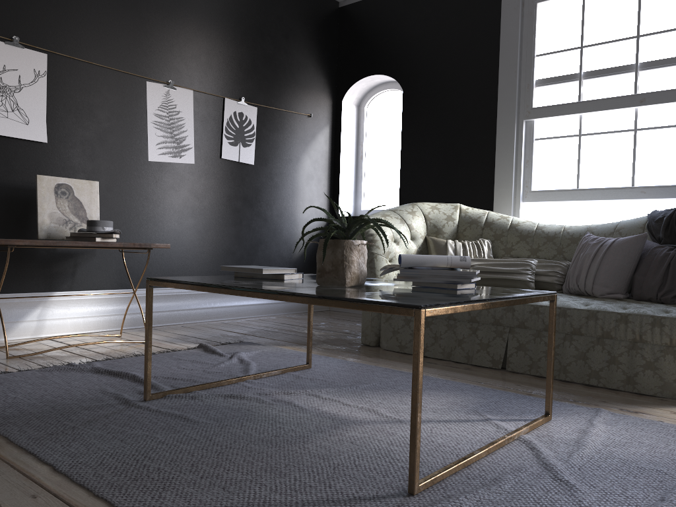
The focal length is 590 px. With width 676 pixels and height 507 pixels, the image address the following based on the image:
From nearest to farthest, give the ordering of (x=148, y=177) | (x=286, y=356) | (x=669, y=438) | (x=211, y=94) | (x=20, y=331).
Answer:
(x=669, y=438) → (x=286, y=356) → (x=20, y=331) → (x=148, y=177) → (x=211, y=94)

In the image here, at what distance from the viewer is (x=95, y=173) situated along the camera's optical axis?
15.0ft

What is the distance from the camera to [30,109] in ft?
13.8

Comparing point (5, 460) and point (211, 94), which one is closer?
point (5, 460)

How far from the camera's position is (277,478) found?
181cm

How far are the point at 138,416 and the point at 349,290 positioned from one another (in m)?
1.04

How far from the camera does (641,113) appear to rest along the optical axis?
4.63 metres

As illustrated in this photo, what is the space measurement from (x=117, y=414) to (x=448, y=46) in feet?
15.7

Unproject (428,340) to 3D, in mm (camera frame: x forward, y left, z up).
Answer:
(3971, -611, -514)

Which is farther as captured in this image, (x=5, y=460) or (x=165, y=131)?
(x=165, y=131)

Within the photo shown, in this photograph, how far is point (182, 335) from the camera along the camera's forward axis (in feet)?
15.1

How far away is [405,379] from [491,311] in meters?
0.84

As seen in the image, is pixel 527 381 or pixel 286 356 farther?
pixel 286 356

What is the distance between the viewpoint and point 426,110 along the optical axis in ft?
19.5

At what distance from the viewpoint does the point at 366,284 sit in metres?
2.62

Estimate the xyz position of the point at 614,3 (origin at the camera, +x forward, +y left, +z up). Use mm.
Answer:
(4698, -2223, 2099)

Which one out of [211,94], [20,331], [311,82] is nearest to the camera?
[20,331]

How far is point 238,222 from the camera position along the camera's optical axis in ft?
18.7

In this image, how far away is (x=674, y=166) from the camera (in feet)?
14.7

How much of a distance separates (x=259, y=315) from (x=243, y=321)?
37cm

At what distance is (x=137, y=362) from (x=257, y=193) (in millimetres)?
2744

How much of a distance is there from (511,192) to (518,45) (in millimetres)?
1295

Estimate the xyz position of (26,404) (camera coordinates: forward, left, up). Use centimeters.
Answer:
(253, 135, -60)
